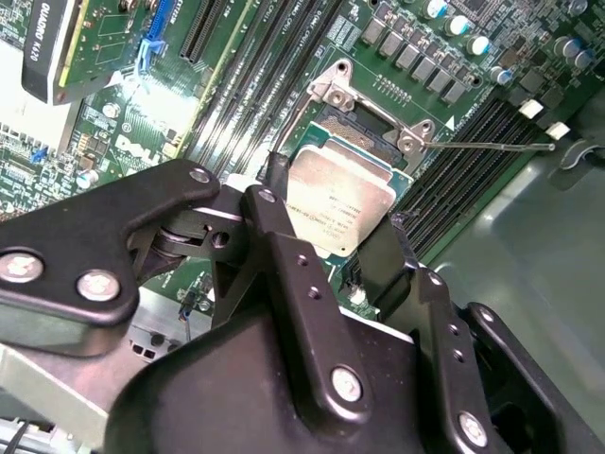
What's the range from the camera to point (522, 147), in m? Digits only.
0.202
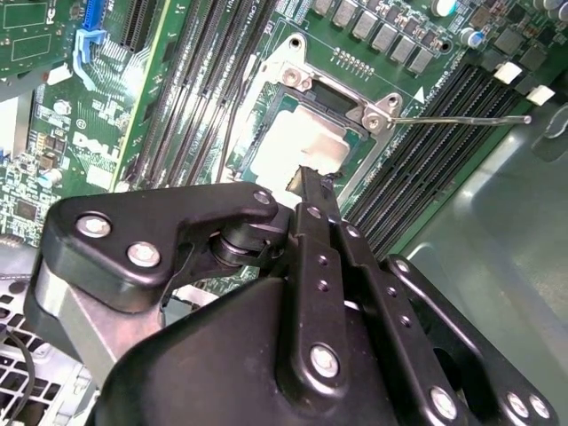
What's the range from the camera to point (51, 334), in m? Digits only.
0.077
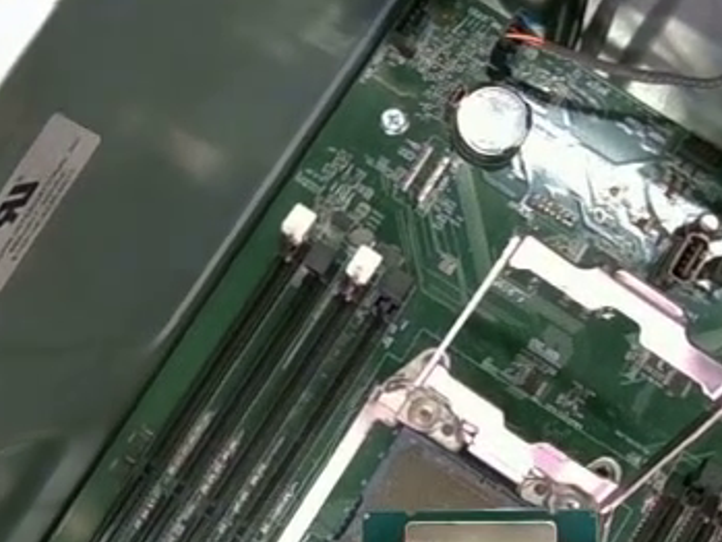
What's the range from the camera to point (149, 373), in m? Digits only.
0.232
